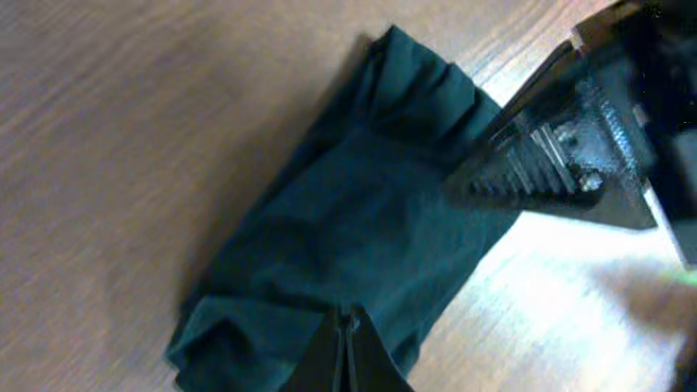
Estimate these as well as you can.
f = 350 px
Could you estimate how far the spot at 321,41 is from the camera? 9.4 inches
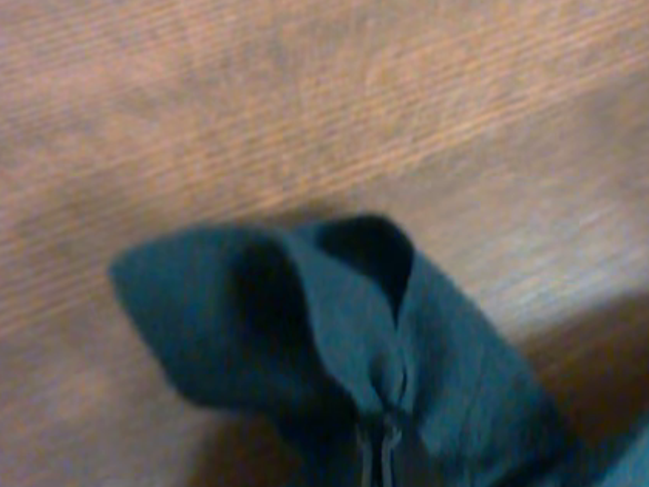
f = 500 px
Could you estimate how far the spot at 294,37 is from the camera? 5.1 inches
